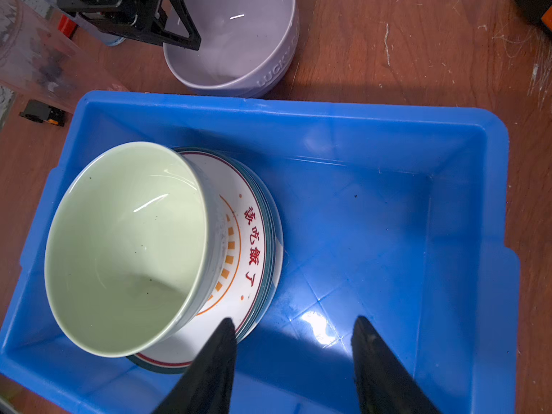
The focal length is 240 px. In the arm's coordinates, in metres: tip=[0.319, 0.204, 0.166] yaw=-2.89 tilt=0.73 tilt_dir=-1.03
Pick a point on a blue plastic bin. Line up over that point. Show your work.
Blue plastic bin: pixel (385, 182)
Going straight down, the gripper lands at: (329, 282)
Error right in the image: about 0.060 m
Error up in the image: about 0.091 m
Image right, in the arm's axes = (cos(yaw), sin(yaw)) = (cos(-2.89), sin(-2.89)) = (-0.969, -0.249)
Image up, in the arm's axes = (-sin(yaw), cos(yaw)) = (0.249, -0.969)
Move = error right * image right + error up * image up = 0.060 * (-0.969, -0.249) + 0.091 * (0.249, -0.969) = (-0.035, -0.103) m
Goal = tip + move = (0.319, 0.204) + (-0.035, -0.103) = (0.284, 0.101) m
Distance to move = sqrt((-0.035)^2 + (-0.103)^2) = 0.109 m
Lined up to begin with (within 0.02 m)? 0.109 >= 0.02, so no
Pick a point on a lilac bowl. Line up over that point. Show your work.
Lilac bowl: pixel (244, 15)
Going straight down, the gripper lands at: (329, 282)
Error right in the image: about -0.097 m
Error up in the image: about 0.309 m
Image right, in the arm's axes = (cos(yaw), sin(yaw)) = (cos(-2.89), sin(-2.89)) = (-0.969, -0.249)
Image up, in the arm's axes = (-sin(yaw), cos(yaw)) = (0.249, -0.969)
Move = error right * image right + error up * image up = -0.097 * (-0.969, -0.249) + 0.309 * (0.249, -0.969) = (0.171, -0.275) m
Goal = tip + move = (0.319, 0.204) + (0.171, -0.275) = (0.490, -0.071) m
Distance to move = sqrt(0.171^2 + (-0.275)^2) = 0.324 m
Lined up to begin with (within 0.02 m)? 0.324 >= 0.02, so no
